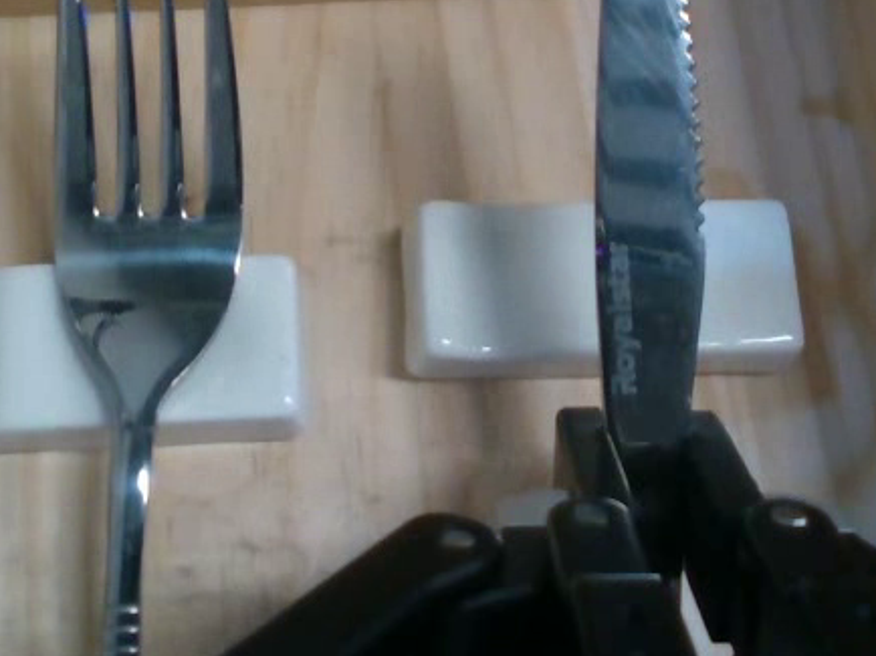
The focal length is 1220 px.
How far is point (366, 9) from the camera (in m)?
0.262
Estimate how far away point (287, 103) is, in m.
0.254
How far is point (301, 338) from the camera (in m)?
0.226
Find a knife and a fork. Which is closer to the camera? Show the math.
Knife: at (650, 200), depth ≈ 16.8 cm
Fork: at (140, 243), depth ≈ 21.8 cm
Compare the depths: 16.8 < 21.8
Closer to the camera: knife
